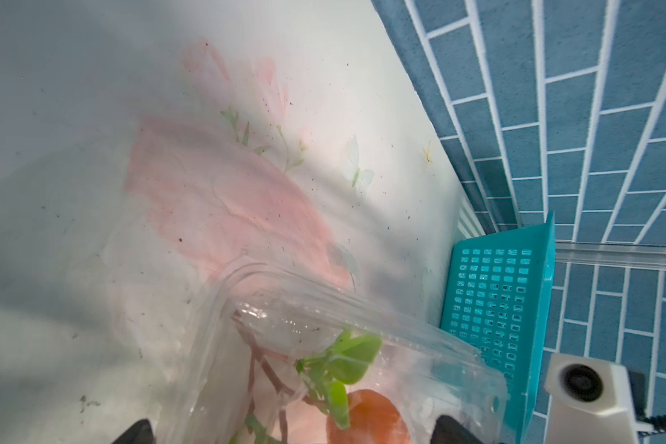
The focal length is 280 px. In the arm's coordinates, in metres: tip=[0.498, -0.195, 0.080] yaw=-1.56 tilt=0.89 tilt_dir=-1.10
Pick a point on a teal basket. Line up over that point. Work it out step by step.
Teal basket: at (501, 272)
Going straight down, the gripper lands at: (198, 361)
Gap right in the image ≈ 0.374 m
Gap up in the image ≈ 0.002 m
Image right, in the arm's axes = (cos(yaw), sin(yaw)) = (cos(-1.56), sin(-1.56)) = (0.011, -1.000)
Image up, in the arm's axes = (-sin(yaw), cos(yaw)) = (1.000, 0.011)
Move = gap right × image right + gap up × image up = 0.374 × (0.011, -1.000) + 0.002 × (1.000, 0.011) = (0.006, -0.374) m
New position = tip + move = (0.498, -0.195) + (0.006, -0.374) = (0.504, -0.569) m
Distance to move = √(0.006² + (-0.374)²) = 0.374 m
Lined up already (within 0.02 m)? 0.374 ≥ 0.02, so no
